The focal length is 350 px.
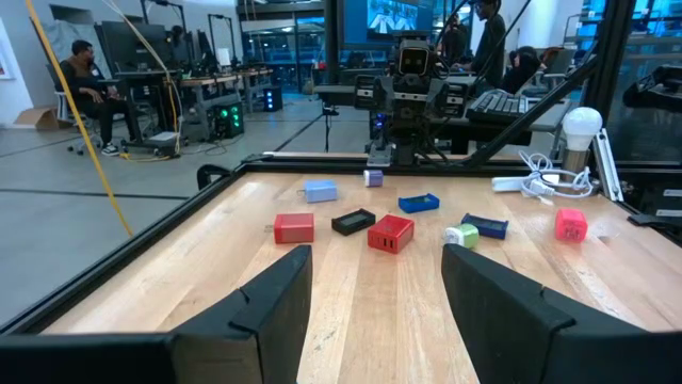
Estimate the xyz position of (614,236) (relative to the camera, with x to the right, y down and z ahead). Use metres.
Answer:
(0.384, 0.058, 0.486)

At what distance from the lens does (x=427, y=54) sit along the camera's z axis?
0.555 metres

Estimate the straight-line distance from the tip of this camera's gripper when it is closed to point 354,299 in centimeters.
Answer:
28.5

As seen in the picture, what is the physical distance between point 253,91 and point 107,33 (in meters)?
2.220

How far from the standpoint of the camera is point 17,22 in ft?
15.240

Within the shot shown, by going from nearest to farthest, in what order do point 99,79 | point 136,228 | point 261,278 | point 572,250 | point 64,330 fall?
point 261,278
point 64,330
point 572,250
point 136,228
point 99,79

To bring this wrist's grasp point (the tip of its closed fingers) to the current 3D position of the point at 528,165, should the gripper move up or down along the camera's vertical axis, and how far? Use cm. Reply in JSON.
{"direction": "up", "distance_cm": 7.9}

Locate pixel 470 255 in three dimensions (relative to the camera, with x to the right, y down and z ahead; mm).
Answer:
(35, 16, 94)

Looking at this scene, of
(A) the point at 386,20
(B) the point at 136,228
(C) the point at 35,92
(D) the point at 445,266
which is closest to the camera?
(D) the point at 445,266

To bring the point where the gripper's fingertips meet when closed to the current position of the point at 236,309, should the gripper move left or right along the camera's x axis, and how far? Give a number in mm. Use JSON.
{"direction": "left", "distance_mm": 31}

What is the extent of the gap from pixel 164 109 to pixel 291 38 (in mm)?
2233

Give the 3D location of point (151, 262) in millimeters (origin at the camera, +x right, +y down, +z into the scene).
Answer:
(-254, 89, 455)

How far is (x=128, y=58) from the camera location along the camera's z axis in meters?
3.769

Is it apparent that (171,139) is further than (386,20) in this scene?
Yes

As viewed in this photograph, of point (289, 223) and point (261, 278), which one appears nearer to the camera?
point (261, 278)

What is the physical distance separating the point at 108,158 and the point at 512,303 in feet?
16.382

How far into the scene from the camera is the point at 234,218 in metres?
0.577

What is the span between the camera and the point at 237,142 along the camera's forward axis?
4.532 meters

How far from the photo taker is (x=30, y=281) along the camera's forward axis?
185.5 cm

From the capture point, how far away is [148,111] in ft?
14.681

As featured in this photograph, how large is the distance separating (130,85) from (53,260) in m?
2.607

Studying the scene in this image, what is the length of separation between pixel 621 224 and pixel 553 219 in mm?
94

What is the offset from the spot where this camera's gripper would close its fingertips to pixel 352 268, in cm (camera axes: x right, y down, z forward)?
(0.1, 7.2, 32.4)

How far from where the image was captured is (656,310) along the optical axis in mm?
347

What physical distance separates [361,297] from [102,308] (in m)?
0.282

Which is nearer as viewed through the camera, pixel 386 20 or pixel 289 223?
pixel 289 223

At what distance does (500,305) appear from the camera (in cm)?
7.3
